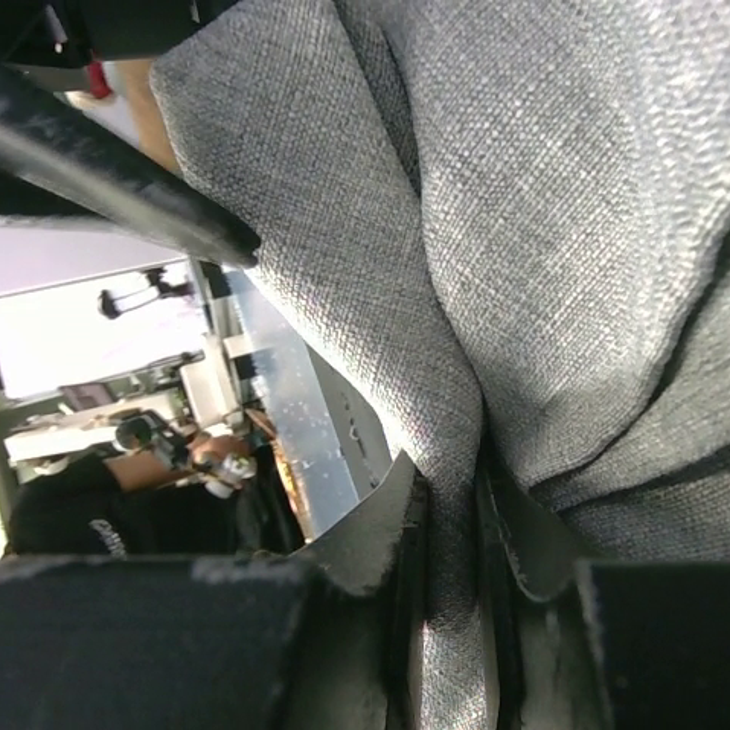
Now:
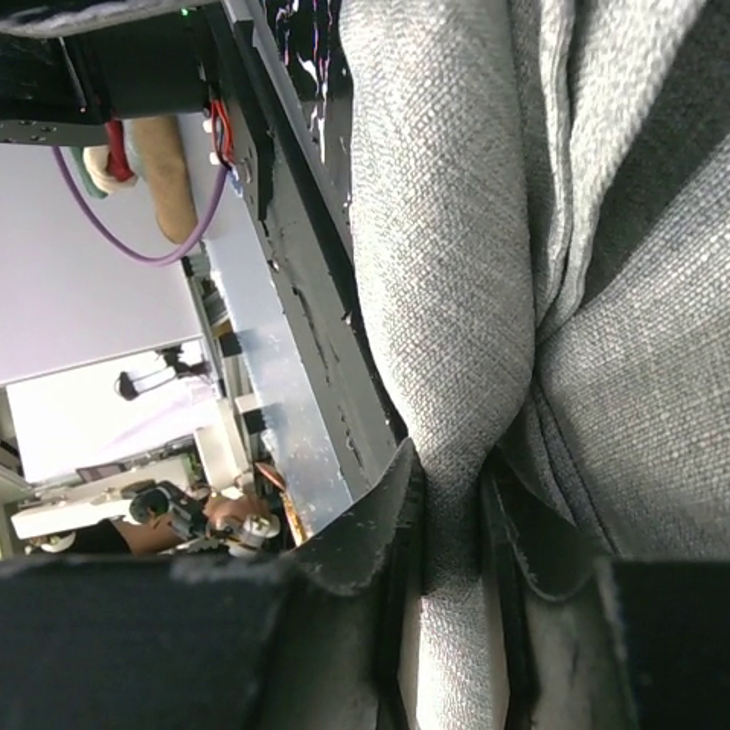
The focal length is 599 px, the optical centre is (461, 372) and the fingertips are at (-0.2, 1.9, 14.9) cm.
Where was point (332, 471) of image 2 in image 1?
[331, 446]
